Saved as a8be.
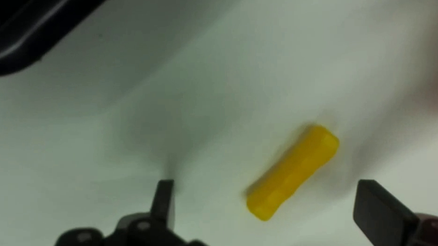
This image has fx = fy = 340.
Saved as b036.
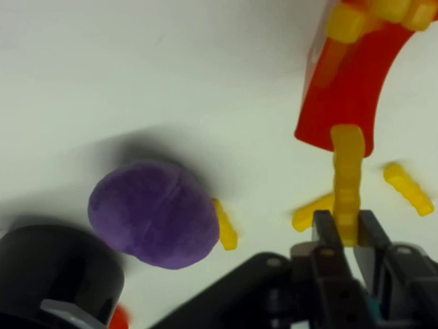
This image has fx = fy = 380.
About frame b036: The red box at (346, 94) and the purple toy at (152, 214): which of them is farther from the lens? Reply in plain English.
That's the purple toy.
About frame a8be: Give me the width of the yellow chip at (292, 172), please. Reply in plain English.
Around 0.6 inches, I'd say.
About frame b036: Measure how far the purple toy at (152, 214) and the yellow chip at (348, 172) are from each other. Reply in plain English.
5.2 inches
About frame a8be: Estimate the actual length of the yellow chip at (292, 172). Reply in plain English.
It comes to about 2.1 inches.
